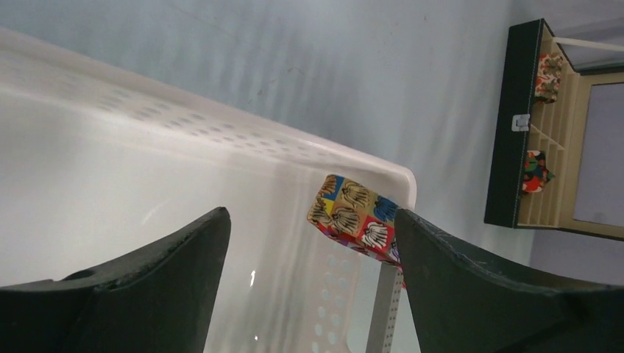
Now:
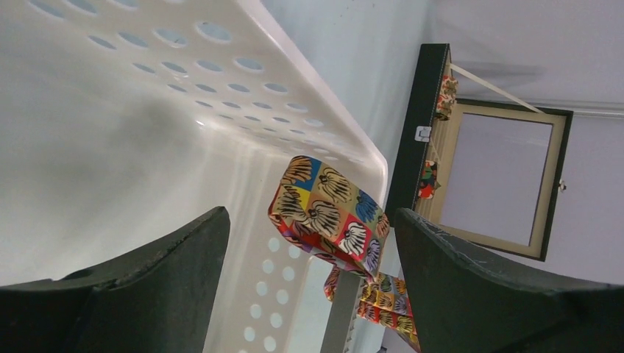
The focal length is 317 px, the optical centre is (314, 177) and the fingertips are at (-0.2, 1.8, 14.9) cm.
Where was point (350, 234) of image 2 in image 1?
[370, 231]
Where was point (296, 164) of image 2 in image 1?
[327, 181]
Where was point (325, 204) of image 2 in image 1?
[346, 209]
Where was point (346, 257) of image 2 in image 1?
[375, 250]
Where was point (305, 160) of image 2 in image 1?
[332, 178]
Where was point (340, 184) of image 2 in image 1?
[359, 193]
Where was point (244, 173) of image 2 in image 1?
[305, 189]
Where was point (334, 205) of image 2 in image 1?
[354, 210]
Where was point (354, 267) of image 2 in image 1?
[383, 257]
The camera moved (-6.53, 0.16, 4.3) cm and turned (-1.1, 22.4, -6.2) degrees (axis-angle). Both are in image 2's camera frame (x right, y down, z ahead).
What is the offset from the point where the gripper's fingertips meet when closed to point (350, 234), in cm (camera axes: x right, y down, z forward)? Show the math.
Match in image 1: (370, 231)
Lens distortion: small
Without the rotation = (370, 231) rotated by (1.1, -22.4, 6.2) degrees = (239, 224)
Shift in x = 239 - 350 = -111 px
Pixels from centre = 239 - 314 = -75 px
Depth = (focal length · move right - pixels from centre · move ahead) / shift = (317 · (-6.53) - (-75) · 4.3) / (-111) = (-2070.01 - (-322.5)) / (-111) = -1747.51 / (-111) = 15.7 cm
Right of the camera = (x - centre x) · depth / focal length = (350 - 314) · 15.7 / 317 = 1.8 cm
Down from the camera = (y - centre y) · depth / focal length = (234 - 177) · 15.7 / 317 = 2.8 cm
Offset = (right, down, depth) - fingertips = (1.8, 2.8, 15.7) - (-0.2, 1.8, 14.9) = (2.0, 1.0, 0.8) cm
Between the fingers? maybe
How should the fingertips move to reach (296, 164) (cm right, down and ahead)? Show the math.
Match in image 1: (327, 181)
Lens distortion: small
Without the rotation = (327, 181) rotated by (1.1, -22.4, 6.2) degrees = (198, 169)
Shift in x = 198 - 296 = -98 px
Pixels from centre = 198 - 314 = -116 px
Depth = (focal length · move right - pixels from centre · move ahead) / shift = (317 · (-6.53) - (-116) · 4.3) / (-98) = (-2070.01 - (-498.8)) / (-98) = -1571.21 / (-98) = 16.0 cm
Right of the camera = (x - centre x) · depth / focal length = (296 - 314) · 16.0 / 317 = -0.9 cm
Down from the camera = (y - centre y) · depth / focal length = (164 - 177) · 16.0 / 317 = -0.7 cm
Offset = (right, down, depth) - fingertips = (-0.9, -0.7, 16.0) - (-0.2, 1.8, 14.9) = (-0.7, -2.5, 1.1) cm
Between the fingers? no
